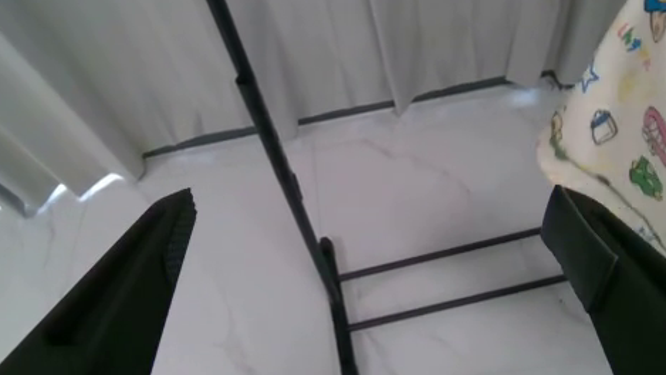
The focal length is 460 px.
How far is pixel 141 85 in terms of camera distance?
1416 millimetres

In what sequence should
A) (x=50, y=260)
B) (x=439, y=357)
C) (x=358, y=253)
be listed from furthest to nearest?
(x=50, y=260) → (x=358, y=253) → (x=439, y=357)

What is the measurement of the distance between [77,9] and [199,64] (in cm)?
33.2

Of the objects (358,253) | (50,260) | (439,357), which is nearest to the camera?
(439,357)

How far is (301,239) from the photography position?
4.276ft

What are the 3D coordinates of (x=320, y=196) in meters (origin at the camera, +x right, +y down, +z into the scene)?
(-0.039, 0.030, 1.380)

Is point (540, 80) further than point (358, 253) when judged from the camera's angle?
Yes

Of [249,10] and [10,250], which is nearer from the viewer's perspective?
[249,10]

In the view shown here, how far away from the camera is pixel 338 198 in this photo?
1366 millimetres

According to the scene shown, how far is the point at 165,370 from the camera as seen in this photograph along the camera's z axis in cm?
112.4

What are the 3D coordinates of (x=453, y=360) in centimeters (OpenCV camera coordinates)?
(27.7, 39.8, 103.7)

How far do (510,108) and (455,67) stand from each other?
217 millimetres

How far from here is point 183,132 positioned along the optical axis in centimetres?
156.7

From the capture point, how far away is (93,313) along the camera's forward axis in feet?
0.49

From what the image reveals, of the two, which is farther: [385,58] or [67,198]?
[67,198]

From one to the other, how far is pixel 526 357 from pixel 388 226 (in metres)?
0.47

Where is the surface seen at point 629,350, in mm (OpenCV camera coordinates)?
(99, 54, 149)

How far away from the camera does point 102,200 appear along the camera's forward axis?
1.50 m

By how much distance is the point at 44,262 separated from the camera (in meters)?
1.39

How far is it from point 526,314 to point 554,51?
819 millimetres

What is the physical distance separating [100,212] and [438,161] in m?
1.08

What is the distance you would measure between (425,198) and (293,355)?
0.56 metres

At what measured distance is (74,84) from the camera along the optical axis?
1.29 m
